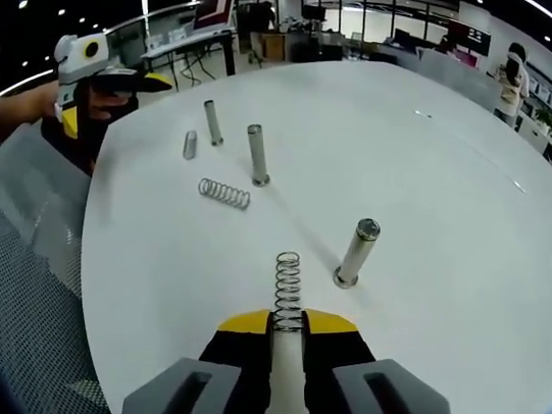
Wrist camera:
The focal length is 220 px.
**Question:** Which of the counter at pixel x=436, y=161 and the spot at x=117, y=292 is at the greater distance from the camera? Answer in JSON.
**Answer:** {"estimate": "counter at pixel x=436, y=161"}

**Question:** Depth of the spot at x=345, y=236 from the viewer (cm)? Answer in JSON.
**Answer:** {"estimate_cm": 15.6}

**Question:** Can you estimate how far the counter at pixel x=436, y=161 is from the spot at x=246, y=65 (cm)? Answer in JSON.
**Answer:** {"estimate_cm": 414.5}

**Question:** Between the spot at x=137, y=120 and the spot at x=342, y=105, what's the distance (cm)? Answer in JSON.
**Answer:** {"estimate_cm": 44.2}

